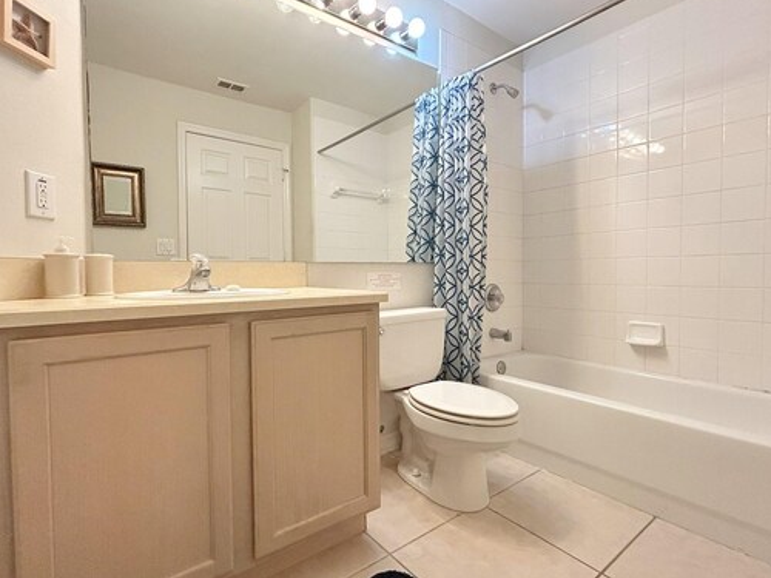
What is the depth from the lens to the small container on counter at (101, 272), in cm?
108.5
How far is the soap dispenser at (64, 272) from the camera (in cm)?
99.4
